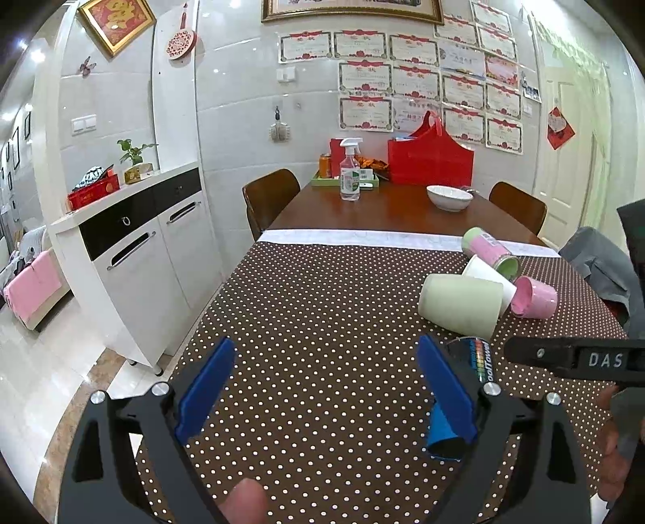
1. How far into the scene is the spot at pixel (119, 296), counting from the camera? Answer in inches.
About 30.1 inches.
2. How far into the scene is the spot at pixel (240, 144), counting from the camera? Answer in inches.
About 48.5 inches.
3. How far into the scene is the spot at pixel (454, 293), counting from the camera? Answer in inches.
About 10.8 inches.
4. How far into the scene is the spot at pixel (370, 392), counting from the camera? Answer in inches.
About 9.4 inches.
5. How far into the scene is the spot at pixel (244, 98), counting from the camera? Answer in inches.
About 42.8 inches.
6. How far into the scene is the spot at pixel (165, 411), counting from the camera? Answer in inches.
About 2.3 inches.
